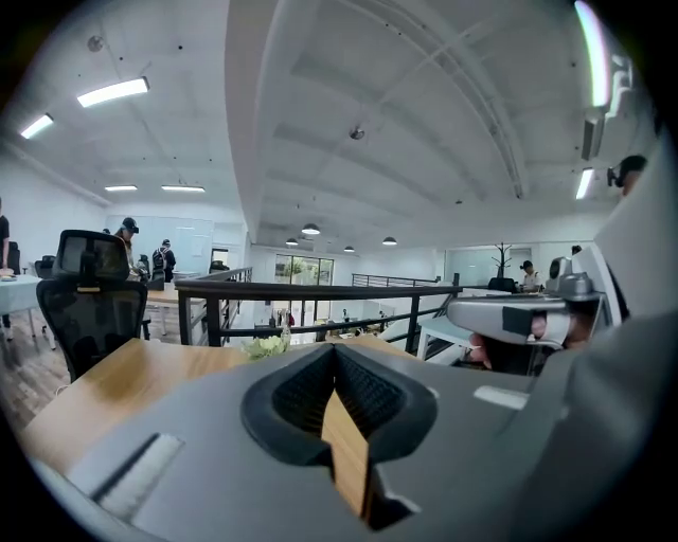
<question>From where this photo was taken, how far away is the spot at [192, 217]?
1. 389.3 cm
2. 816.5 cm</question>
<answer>1</answer>
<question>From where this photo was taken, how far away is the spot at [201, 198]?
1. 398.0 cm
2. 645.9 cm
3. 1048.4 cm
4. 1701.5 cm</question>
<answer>1</answer>
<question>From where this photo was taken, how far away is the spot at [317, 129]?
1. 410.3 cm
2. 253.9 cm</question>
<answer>2</answer>
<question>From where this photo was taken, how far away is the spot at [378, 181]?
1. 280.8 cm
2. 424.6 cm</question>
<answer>2</answer>
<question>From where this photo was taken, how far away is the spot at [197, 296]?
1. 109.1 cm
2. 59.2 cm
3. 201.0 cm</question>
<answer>2</answer>
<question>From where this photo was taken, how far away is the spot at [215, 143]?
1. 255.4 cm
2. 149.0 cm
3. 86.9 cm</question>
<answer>1</answer>
